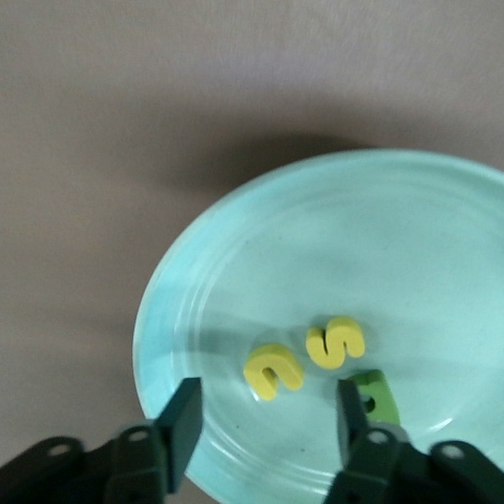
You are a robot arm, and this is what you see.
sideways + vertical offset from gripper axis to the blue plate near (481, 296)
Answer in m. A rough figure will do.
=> 0.09 m right; 0.04 m up
